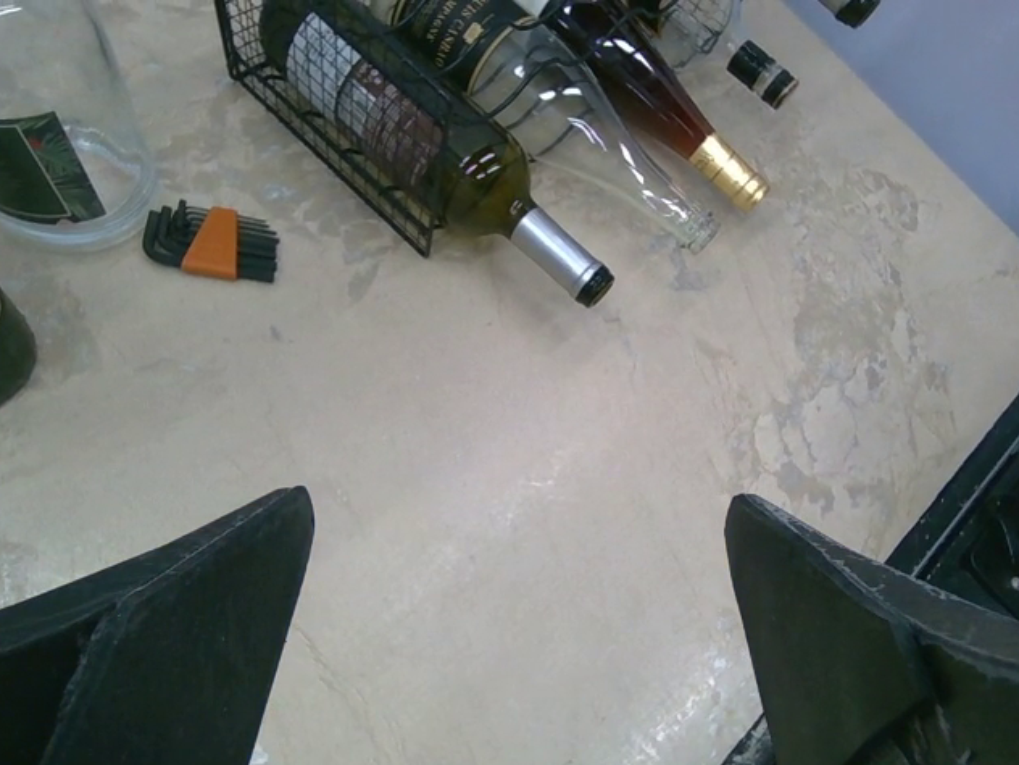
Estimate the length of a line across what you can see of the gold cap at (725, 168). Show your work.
Real size ≈ 6.4 cm
Edges: (700, 145), (760, 200)
Apparent size = √((760 − 700)² + (200 − 145)²) = 81 px
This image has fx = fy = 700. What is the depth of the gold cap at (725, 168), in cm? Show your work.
Depth = focal length × real size ÷ apparent size = 700 × 6.4 ÷ 81 = 55.3 cm
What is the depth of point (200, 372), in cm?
41.1
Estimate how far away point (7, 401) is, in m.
0.38
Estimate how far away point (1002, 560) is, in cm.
50.5
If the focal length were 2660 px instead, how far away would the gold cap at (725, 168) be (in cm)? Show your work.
Depth = focal length × real size ÷ apparent size = 2660 × 6.4 ÷ 81 = 210.2 cm
